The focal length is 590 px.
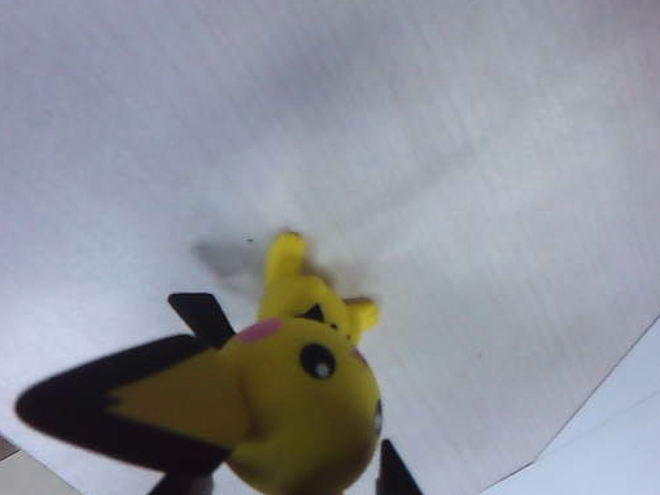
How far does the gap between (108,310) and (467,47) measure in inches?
3.83

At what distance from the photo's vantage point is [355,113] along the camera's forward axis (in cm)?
11.8

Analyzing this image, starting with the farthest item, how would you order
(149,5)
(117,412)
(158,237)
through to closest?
(158,237) → (149,5) → (117,412)

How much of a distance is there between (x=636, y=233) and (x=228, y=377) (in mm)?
99

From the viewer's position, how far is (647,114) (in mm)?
121

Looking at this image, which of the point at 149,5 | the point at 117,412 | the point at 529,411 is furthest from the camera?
the point at 529,411

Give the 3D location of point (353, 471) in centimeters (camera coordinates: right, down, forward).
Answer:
(0.4, 3.7, 9.9)

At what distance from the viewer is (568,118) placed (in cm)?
12.0

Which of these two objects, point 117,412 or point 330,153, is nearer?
point 117,412

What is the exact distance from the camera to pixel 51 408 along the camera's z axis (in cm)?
8.3

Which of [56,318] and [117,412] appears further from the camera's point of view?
[56,318]

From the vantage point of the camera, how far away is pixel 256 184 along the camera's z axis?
0.408 ft

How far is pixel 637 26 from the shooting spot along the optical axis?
11.2 cm

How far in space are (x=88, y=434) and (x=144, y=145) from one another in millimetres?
58

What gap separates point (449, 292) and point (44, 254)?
9.1 centimetres

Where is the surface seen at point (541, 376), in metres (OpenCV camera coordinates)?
(0.056, 0.034, 0.157)

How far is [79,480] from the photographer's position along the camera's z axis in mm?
165

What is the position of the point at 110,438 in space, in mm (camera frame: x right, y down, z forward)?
(-30, 26, 84)

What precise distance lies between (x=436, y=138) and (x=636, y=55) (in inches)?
1.67

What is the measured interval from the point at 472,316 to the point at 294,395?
0.066 meters

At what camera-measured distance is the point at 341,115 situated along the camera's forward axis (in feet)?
0.386

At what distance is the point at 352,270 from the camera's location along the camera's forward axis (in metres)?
0.136

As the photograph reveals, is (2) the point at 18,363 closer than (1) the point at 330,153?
No
